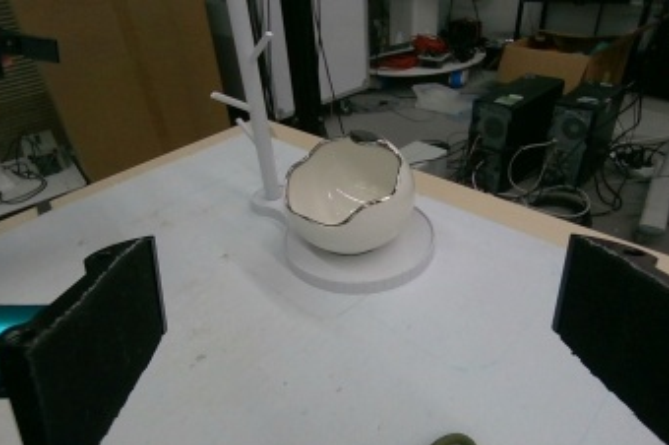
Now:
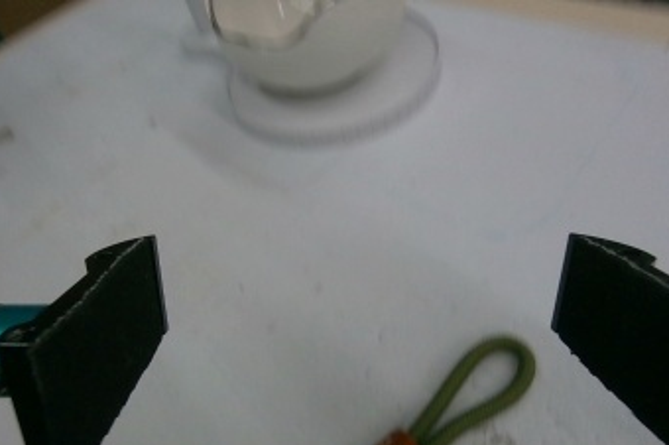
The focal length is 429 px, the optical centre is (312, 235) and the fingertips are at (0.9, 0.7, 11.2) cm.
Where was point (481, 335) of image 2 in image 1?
[445, 434]
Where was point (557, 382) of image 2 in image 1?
out of view
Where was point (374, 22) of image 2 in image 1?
[393, 218]
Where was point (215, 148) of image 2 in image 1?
[271, 282]
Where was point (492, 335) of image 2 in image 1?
[453, 434]
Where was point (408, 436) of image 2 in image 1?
out of view
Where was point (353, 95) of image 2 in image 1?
[374, 259]
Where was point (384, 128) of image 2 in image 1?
[392, 285]
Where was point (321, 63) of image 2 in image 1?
[356, 238]
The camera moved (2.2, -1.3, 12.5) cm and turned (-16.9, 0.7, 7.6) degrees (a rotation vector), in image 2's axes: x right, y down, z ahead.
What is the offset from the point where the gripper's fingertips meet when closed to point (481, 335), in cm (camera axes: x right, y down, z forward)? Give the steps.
Same point in image 1: (445, 434)
Lens distortion: small
Without the rotation = (445, 434) rotated by (16.9, -0.7, -7.6) degrees = (444, 278)
Parallax in y = 278 − 335 = -57 px
Pixels from centre = 278 − 235 = 43 px
Depth = (focal length × move down − pixels from centre × move ahead) / parallax = (429 × (-1.3) − 43 × 12.5) / (-57) = (-557.7 − 537.5) / (-57) = -1095.2 / (-57) = 19.2 cm
Right of the camera = (x − centre x) × depth / focal length = (481 − 312) × 19.2 / 429 = 7.6 cm
Down from the camera = (y − centre y) × depth / focal length = (335 − 235) × 19.2 / 429 = 4.5 cm
From the fingertips = (right, down, depth) − fingertips = (7.6, 4.5, 19.2) − (0.9, 0.7, 11.2) = (6.7, 3.8, 8.0) cm
Is that point where the fingertips would close? no
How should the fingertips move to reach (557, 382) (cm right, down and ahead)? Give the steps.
Same point in image 1: out of view, so can't triangulate
Estimated depth ≈ 17.8 cm
Right of the camera ≈ 10.3 cm
Down from the camera ≈ 6.2 cm
From the fingertips = (right, down, depth) − fingertips = (10.3, 6.2, 17.8) − (0.9, 0.7, 11.2) = (9.4, 5.5, 6.6) cm
Is that point where the fingertips would close? no
